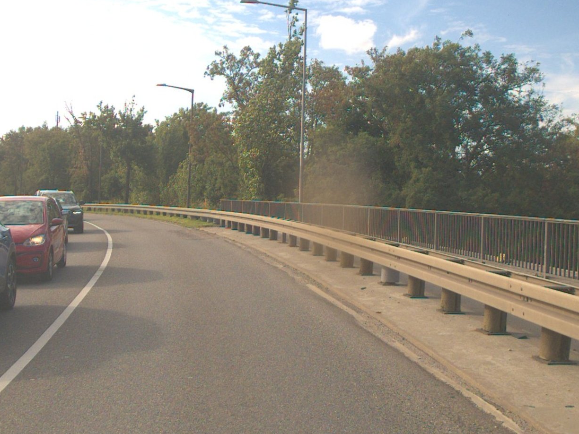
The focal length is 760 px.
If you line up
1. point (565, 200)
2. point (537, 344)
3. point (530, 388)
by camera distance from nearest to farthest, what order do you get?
point (530, 388) → point (537, 344) → point (565, 200)

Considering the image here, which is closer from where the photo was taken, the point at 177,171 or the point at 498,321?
the point at 498,321

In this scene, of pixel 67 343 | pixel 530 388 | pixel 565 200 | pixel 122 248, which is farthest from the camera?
pixel 565 200

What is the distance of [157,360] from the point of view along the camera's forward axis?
692 cm

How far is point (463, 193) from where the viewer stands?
97.6ft

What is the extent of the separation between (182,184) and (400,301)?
55.6 m

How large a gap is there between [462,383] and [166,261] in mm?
11219

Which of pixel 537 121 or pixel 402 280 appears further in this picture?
pixel 537 121

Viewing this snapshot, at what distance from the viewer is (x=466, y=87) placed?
1285 inches

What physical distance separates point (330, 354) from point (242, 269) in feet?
25.2

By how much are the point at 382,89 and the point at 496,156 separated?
5257 millimetres

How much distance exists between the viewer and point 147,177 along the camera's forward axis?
187 ft

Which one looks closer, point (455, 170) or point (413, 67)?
point (413, 67)

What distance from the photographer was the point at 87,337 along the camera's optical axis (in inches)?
318

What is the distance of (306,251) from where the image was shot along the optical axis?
57.3 feet

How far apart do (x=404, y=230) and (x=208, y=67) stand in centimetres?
2656

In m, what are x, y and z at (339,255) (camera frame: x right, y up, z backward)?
(1.03, -0.76, -15.88)

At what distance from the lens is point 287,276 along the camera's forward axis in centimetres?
1348

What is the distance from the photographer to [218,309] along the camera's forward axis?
32.3ft

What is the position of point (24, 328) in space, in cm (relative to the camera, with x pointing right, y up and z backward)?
(-302, -121, -860)

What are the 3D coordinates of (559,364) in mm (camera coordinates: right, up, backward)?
(2191, -1140, -6377)

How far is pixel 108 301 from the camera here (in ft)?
35.0

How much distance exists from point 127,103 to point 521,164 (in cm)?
3554
